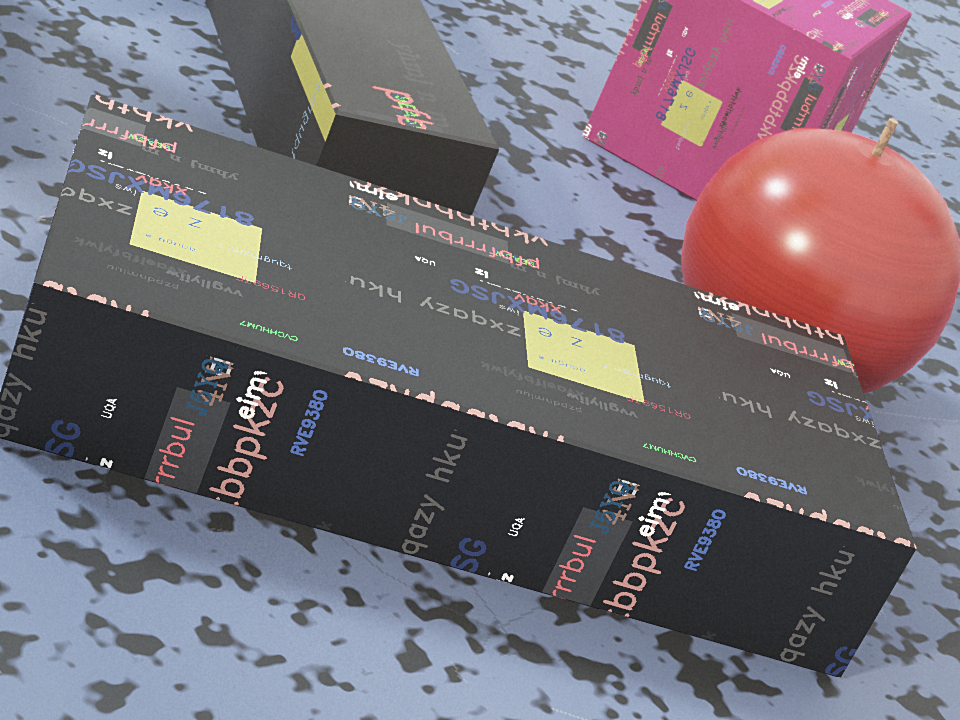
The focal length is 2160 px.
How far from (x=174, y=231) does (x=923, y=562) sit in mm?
206

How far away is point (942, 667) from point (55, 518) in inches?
8.12

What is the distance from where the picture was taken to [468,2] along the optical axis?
2.422ft

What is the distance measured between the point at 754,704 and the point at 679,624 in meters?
0.02

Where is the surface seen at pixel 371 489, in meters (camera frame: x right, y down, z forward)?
(-0.022, 0.027, 0.444)

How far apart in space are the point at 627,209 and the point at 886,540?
0.21 meters

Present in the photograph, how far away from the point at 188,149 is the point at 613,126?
215 millimetres

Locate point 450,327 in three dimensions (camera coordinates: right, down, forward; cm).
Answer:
(-0.6, -0.7, 46.0)

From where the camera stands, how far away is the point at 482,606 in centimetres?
44.8

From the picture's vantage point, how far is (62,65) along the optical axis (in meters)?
0.58

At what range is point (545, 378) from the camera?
1.499ft

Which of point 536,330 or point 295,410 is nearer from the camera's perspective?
point 295,410

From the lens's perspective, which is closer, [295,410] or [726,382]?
[295,410]

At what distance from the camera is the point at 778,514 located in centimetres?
45.0

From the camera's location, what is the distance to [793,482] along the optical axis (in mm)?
459

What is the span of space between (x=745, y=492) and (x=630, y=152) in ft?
0.79

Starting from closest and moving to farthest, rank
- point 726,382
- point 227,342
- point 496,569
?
point 227,342 < point 496,569 < point 726,382

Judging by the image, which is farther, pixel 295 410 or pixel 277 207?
pixel 277 207

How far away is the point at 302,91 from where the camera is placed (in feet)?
1.83

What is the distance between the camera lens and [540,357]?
46.4 centimetres

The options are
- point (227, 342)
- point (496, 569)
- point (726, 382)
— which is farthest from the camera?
point (726, 382)

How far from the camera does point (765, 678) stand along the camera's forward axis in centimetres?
46.4

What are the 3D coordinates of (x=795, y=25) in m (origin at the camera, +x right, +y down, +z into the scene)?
(0.093, -0.099, 0.636)
